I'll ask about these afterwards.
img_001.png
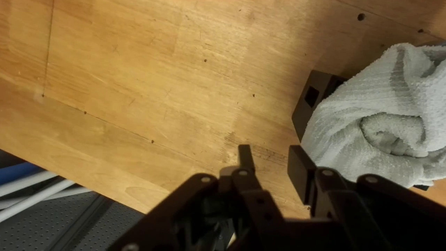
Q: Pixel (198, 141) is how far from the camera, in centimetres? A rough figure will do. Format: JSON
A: {"estimate_cm": 44}
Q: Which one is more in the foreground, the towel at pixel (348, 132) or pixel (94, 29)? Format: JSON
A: {"estimate": "towel at pixel (348, 132)"}
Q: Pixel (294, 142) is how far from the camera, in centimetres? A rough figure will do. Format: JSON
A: {"estimate_cm": 41}
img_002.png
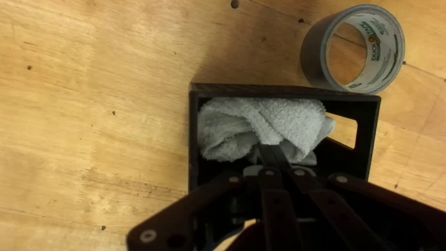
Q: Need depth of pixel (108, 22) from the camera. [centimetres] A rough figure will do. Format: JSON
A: {"estimate_cm": 26}
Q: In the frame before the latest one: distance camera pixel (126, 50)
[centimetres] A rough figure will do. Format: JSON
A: {"estimate_cm": 42}
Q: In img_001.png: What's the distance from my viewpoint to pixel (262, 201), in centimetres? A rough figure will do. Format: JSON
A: {"estimate_cm": 10}
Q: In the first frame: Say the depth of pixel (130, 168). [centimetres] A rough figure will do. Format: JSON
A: {"estimate_cm": 47}
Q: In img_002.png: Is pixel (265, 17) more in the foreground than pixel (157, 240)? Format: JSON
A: {"estimate": false}
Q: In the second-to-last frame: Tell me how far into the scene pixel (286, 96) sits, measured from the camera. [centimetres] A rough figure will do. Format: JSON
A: {"estimate_cm": 39}
